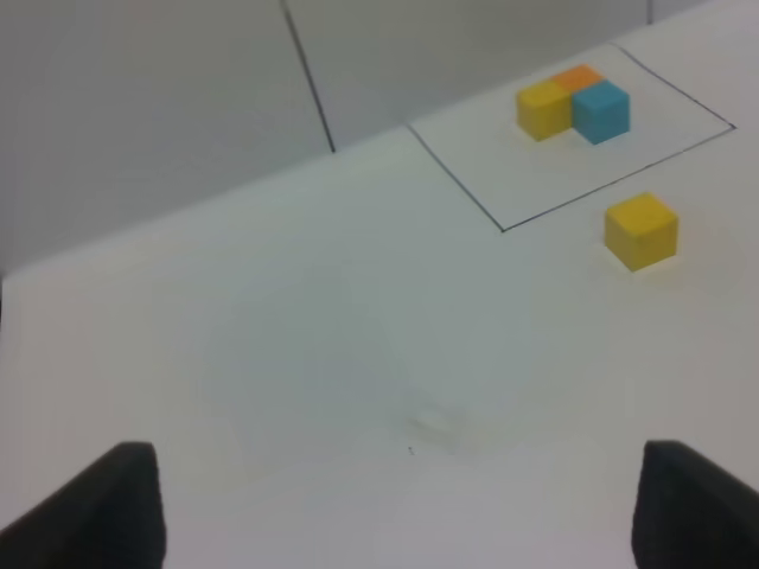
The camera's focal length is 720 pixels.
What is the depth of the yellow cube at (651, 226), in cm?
57.8
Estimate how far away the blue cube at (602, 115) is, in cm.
70.6
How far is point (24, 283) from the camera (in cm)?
74.6
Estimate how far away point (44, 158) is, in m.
0.70
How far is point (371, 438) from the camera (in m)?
0.53
